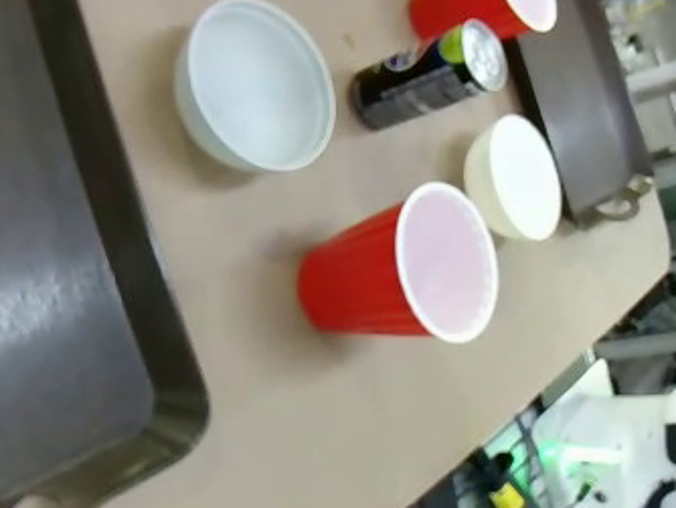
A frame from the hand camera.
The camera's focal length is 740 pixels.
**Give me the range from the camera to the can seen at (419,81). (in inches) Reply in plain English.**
Measured from the camera, the can seen at (419,81) is 19.9 inches away.

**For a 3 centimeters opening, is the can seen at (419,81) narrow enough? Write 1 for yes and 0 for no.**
0

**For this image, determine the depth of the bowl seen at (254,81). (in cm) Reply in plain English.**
In this image, the depth of the bowl seen at (254,81) is roughly 47.7 centimeters.

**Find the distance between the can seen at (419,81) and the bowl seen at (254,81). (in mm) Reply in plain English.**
Measured in 3D, the distance from the can seen at (419,81) to the bowl seen at (254,81) is 119 millimeters.

